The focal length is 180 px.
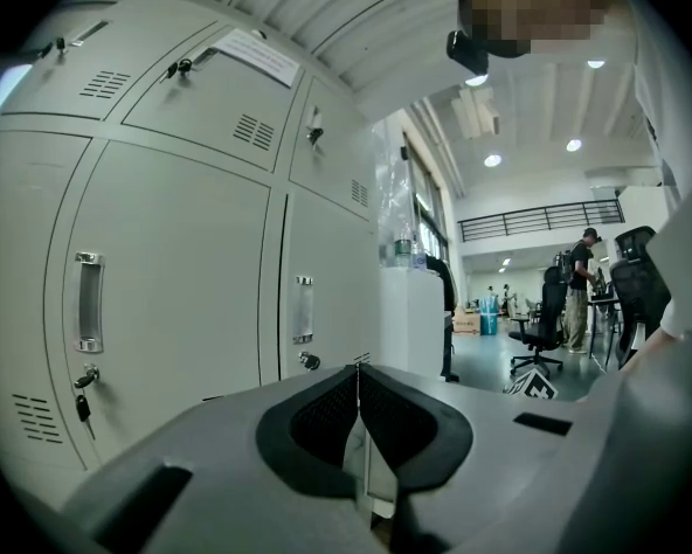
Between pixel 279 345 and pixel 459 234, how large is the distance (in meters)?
6.013

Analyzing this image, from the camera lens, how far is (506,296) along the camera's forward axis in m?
3.737

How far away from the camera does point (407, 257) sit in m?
0.617

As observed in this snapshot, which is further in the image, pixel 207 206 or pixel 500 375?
pixel 500 375

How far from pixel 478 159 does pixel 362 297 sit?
19.874 ft

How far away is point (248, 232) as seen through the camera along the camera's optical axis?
9.34 inches

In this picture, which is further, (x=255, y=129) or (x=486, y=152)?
(x=486, y=152)

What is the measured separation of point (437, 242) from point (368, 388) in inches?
174.21

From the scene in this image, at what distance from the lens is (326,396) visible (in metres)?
0.074

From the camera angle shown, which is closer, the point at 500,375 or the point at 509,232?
the point at 500,375

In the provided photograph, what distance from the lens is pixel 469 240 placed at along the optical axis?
15.248ft

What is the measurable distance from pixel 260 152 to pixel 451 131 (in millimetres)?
5158

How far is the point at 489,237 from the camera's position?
14.012 ft

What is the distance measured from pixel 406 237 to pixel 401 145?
220.9cm

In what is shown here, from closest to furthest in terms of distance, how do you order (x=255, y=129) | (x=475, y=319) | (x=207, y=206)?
(x=207, y=206), (x=255, y=129), (x=475, y=319)

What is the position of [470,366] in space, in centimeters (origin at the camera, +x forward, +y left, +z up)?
(175.4, -152.2, -110.2)

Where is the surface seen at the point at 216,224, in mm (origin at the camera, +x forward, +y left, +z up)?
(204, 173, 70)

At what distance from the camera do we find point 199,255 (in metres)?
0.187

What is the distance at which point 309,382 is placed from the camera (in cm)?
8.4

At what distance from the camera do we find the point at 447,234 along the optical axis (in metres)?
4.562

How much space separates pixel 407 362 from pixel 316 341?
305 mm

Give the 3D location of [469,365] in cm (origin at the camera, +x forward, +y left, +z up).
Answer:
(180.0, -153.9, -111.0)

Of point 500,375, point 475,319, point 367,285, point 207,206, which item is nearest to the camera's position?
point 207,206
